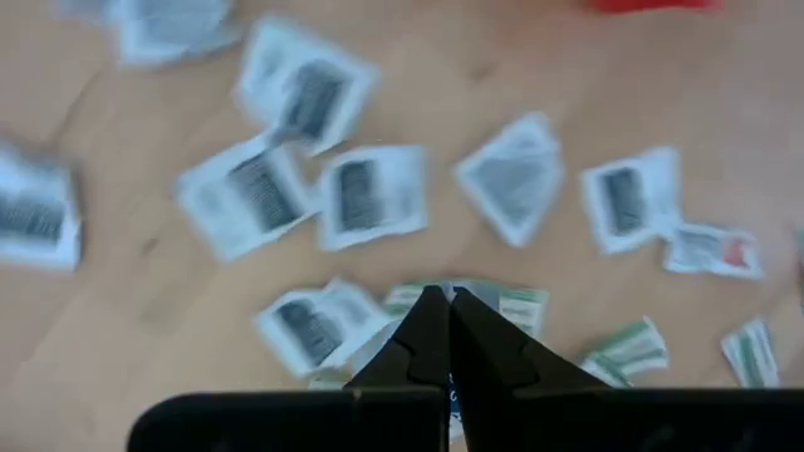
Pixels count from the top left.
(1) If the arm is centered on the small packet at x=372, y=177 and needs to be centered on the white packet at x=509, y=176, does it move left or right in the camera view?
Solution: Right.
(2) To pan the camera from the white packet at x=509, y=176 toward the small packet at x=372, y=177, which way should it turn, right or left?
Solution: Left.
